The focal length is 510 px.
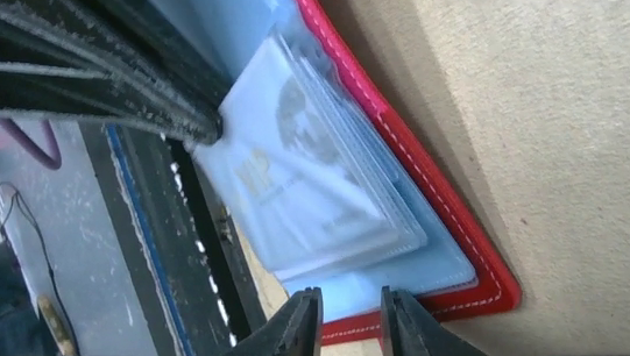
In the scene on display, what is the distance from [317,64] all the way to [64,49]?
6.9cm

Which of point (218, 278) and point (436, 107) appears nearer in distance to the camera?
point (436, 107)

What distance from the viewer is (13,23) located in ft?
0.461

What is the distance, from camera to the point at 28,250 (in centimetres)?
60.4

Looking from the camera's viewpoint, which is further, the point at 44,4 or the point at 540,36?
the point at 44,4

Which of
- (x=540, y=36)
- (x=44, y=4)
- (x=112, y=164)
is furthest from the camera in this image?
(x=112, y=164)

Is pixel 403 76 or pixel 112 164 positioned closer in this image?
pixel 403 76

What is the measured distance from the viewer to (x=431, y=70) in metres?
0.125

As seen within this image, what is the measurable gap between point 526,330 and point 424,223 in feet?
0.123

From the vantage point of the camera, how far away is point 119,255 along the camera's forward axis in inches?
13.74

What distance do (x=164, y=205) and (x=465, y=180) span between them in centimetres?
19.2

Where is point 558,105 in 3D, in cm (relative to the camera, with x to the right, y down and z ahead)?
(5.1, -1.5, 10.2)

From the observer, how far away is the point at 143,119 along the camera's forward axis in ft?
0.536

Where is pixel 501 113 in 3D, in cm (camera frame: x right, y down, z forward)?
(4.3, -1.5, 11.3)

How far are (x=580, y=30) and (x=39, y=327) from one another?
41.91 inches

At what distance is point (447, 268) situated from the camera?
0.127m

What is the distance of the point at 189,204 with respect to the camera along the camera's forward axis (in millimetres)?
256

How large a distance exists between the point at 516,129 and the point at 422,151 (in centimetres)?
2.4

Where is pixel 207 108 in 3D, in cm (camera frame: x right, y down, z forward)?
(-3.2, -2.1, 15.8)

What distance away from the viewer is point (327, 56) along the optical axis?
0.434 feet

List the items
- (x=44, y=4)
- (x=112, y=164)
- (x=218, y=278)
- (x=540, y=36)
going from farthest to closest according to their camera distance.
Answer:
(x=112, y=164), (x=218, y=278), (x=44, y=4), (x=540, y=36)

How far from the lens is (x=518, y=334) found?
0.125 m
